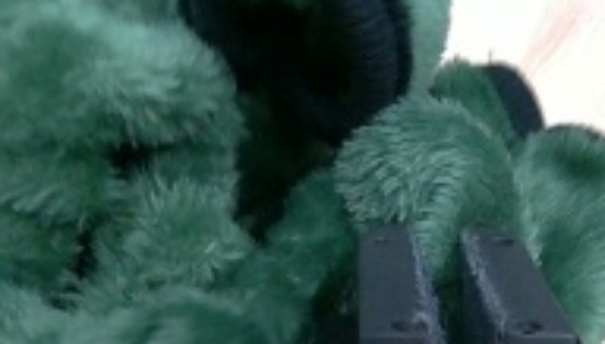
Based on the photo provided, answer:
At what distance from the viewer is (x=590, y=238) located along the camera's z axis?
0.118 meters

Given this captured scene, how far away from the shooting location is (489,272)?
8.7cm

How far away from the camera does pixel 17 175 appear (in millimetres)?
88

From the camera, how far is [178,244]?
91 millimetres

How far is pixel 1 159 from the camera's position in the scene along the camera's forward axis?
8.8 cm

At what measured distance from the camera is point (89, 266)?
9.2cm

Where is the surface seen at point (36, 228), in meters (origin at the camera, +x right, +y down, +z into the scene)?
(-0.034, 0.007, 0.090)

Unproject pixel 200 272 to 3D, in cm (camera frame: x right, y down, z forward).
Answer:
(-1.3, 1.4, 9.2)

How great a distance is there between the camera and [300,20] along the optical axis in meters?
0.106

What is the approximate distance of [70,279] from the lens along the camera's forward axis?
92mm

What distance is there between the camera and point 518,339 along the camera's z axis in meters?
0.072
